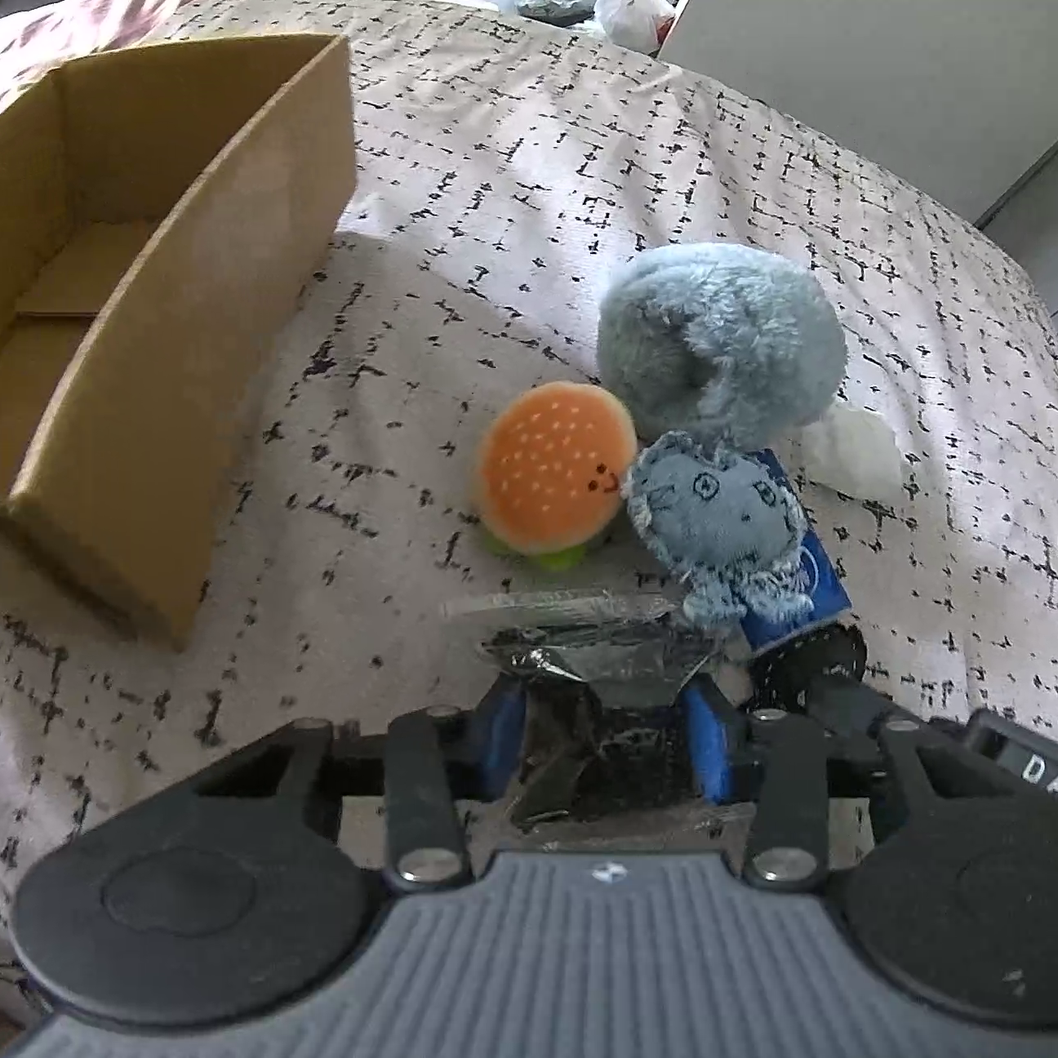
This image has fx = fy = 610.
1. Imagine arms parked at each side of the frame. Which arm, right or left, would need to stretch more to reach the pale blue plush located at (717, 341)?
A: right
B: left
B: left
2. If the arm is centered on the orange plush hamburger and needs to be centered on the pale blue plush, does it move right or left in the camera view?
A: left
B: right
B: right
